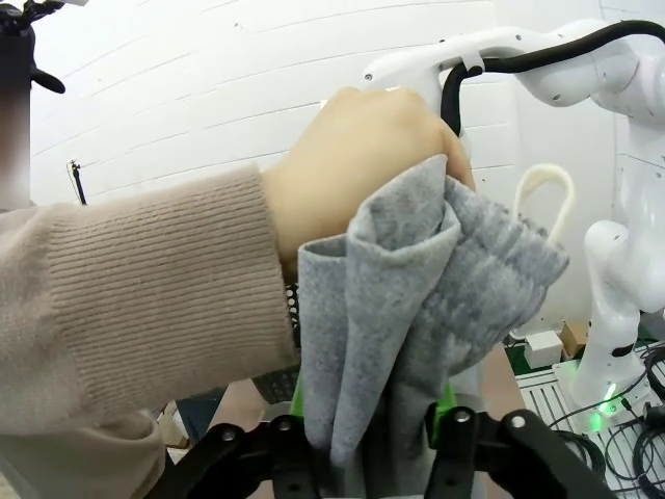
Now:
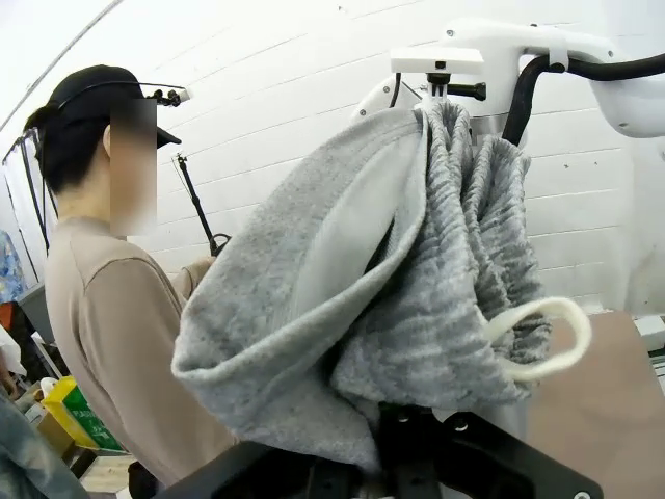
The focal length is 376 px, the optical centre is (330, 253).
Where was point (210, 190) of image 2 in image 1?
[101, 201]
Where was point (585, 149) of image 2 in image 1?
[471, 166]
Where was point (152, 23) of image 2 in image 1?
[67, 31]
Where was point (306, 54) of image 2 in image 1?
[200, 69]
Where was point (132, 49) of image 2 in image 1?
[46, 56]
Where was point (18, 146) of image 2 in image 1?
out of view
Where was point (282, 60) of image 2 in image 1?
[177, 74]
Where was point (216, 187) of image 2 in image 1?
[109, 198]
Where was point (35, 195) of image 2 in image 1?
out of view
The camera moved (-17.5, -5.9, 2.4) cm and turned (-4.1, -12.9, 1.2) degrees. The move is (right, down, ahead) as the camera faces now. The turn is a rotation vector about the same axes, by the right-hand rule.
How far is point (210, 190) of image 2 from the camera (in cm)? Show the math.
Same point in image 1: (101, 201)
Lens distortion: too large to triangulate
Depth ≈ 212.9 cm
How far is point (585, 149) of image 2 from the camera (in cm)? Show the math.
Same point in image 1: (471, 166)
Lens distortion: too large to triangulate
Depth ≈ 141.3 cm
